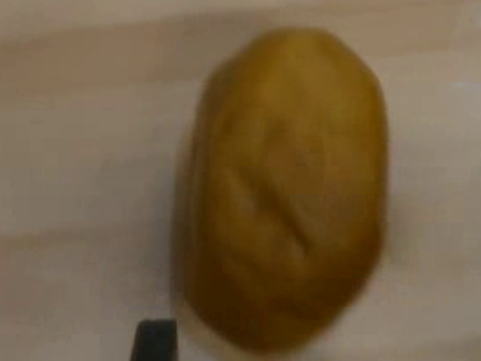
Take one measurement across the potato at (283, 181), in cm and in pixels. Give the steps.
Physical size ~ 8.9 cm
Edges: (266, 356), (299, 28)
Apparent size = sqrt((299 - 266)**2 + (356 - 28)**2) = 330 px
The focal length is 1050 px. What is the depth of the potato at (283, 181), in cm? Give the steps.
Distance from the camera = focal length * physical size / apparent size = 1050 * 8.9 / 330 = 28.3 cm
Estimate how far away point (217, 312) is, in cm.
28.1
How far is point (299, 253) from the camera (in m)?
0.264
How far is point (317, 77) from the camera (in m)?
0.280
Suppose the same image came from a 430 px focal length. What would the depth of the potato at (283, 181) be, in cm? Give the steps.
Distance from the camera = focal length * physical size / apparent size = 430 * 8.9 / 330 = 11.6 cm
